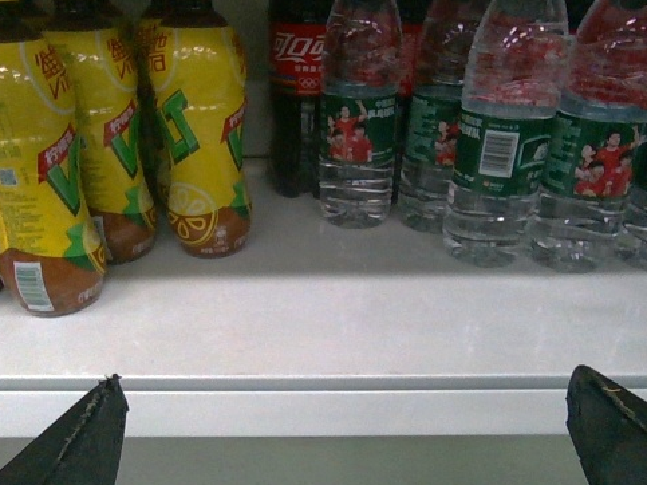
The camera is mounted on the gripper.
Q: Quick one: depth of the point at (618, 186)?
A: Roughly 37.9 centimetres
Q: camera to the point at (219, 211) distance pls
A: Roughly 39.9 centimetres
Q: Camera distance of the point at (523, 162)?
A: Roughly 37.7 centimetres
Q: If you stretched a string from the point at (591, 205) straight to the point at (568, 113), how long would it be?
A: Roughly 6.6 centimetres
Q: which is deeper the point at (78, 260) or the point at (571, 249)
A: The point at (571, 249)
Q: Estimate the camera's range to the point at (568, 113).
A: Roughly 37.3 centimetres
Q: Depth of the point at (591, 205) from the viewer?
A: Roughly 38.6 centimetres
